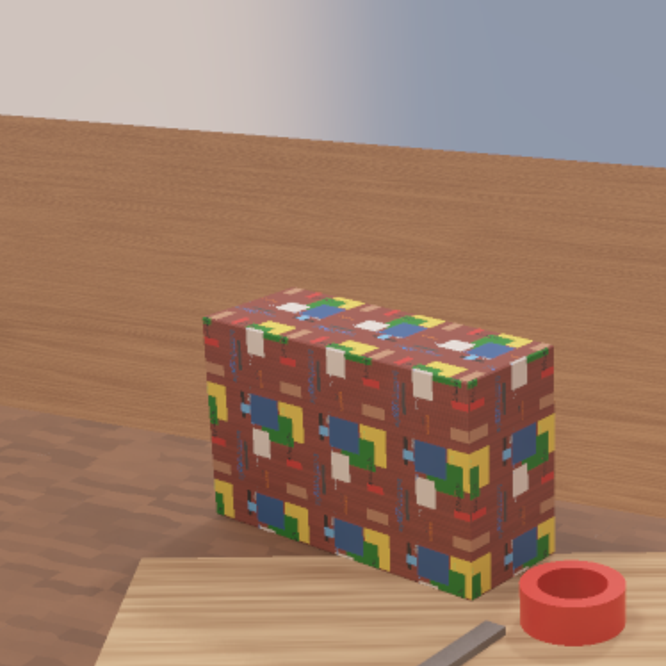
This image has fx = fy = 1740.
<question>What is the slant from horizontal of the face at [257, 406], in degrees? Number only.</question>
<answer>90</answer>
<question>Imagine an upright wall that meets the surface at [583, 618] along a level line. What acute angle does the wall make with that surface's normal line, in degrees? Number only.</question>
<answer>90</answer>
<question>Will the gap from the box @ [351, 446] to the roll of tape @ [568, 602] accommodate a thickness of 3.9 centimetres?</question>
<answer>Nope</answer>
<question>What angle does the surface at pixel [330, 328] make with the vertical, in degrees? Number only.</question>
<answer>90</answer>
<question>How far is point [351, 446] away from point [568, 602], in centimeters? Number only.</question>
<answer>13.6</answer>
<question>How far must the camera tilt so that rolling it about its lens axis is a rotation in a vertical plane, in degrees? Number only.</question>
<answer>18</answer>
